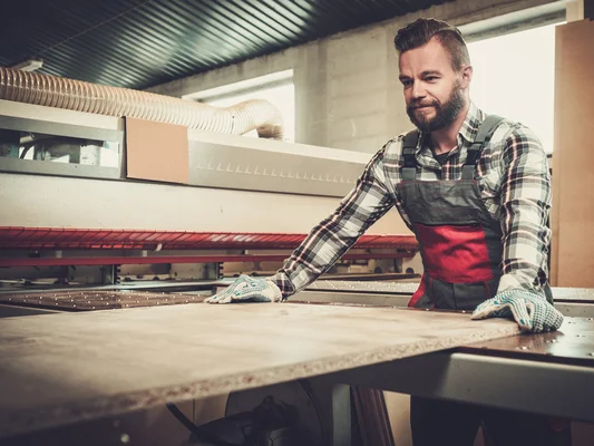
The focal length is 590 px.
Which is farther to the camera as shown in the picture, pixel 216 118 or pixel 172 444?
pixel 216 118

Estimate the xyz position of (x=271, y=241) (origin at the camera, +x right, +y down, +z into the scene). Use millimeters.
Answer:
(-130, 93, 2996)

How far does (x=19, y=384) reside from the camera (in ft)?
1.97

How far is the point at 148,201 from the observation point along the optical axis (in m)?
2.66

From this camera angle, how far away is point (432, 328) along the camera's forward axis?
1069 mm

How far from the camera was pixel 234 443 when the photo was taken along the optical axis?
56.8 inches

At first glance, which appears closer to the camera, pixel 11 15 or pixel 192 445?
pixel 192 445

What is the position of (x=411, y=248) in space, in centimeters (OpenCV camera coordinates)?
(71, 16, 365)

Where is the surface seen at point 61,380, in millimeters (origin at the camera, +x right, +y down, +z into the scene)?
(-242, 162, 609)

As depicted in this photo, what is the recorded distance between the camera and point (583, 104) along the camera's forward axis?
2.76m

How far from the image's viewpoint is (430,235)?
1.59 meters

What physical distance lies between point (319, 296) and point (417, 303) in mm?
871

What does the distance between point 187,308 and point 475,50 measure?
3.99 meters

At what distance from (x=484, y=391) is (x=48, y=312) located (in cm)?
121

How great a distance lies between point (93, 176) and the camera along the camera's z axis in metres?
2.50

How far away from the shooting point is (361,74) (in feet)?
16.8

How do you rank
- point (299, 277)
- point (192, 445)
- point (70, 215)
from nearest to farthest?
point (192, 445) → point (299, 277) → point (70, 215)

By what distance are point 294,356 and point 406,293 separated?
1.62 meters

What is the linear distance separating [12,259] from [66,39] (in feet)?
12.8

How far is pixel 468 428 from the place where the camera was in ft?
4.65

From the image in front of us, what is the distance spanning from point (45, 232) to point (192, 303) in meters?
0.96

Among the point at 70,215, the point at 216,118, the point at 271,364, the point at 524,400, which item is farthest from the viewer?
the point at 216,118
